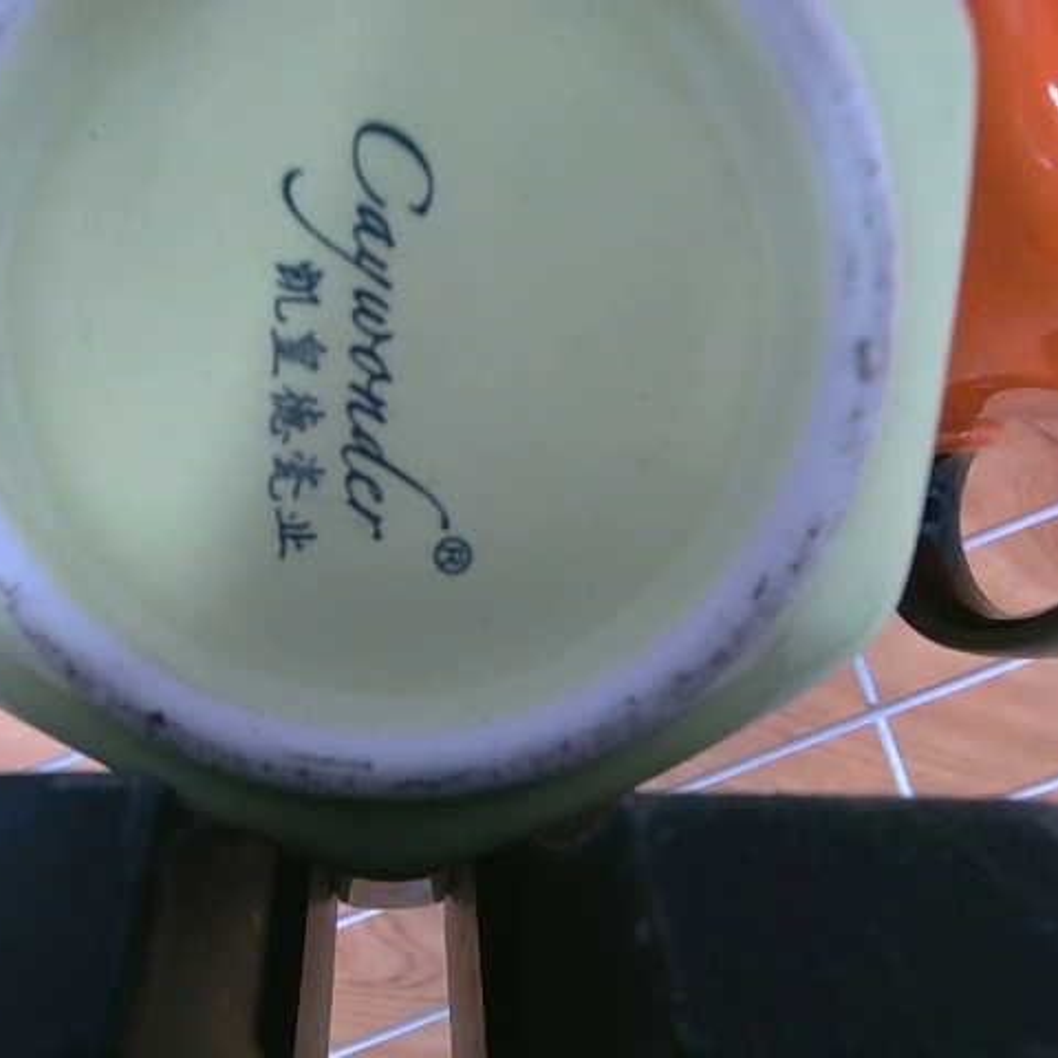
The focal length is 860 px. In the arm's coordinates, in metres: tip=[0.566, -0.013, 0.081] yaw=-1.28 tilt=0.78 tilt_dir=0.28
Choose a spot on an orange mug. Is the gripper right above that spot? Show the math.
Orange mug: at (1021, 342)
Going straight down, the gripper lands at: (397, 643)
Offset right in the picture ≈ 0.071 m
Offset up in the picture ≈ 0.047 m
Picture right, in the arm's axes = (cos(yaw), sin(yaw)) = (cos(-1.28), sin(-1.28)) = (0.287, -0.958)
Picture up, in the arm's axes = (-sin(yaw), cos(yaw)) = (0.958, 0.287)
Move = offset right · picture right + offset up · picture up = 0.071 · (0.287, -0.958) + 0.047 · (0.958, 0.287) = (0.065, -0.055) m
New position = tip + move = (0.566, -0.013) + (0.065, -0.055) = (0.631, -0.068) m
Length of the move = √(0.065² + (-0.055)²) = 0.085 m
Lined up (within 0.02 m)? 0.085 ≥ 0.02, so no
